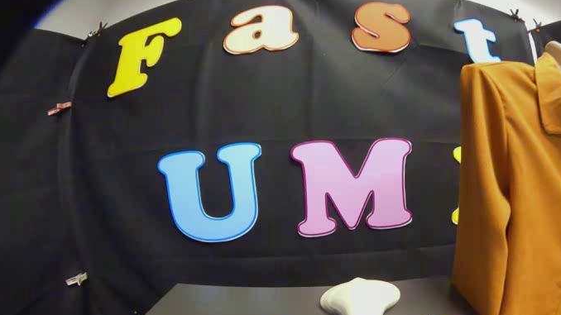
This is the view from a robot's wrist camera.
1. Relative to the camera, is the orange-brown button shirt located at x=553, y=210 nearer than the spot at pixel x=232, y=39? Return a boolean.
true
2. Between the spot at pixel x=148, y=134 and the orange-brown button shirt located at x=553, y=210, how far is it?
40 inches
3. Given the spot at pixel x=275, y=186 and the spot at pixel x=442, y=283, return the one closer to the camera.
the spot at pixel x=442, y=283
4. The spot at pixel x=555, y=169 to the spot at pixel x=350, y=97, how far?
25 inches
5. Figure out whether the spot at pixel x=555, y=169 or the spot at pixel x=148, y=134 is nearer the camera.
the spot at pixel x=555, y=169
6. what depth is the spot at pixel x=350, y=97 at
32 inches
